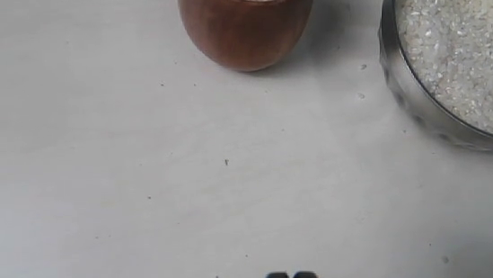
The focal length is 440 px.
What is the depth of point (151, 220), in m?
0.26
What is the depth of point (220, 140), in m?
0.28
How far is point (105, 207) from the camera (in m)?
0.26
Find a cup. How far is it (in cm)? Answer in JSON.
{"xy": [244, 27], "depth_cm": 22.4}
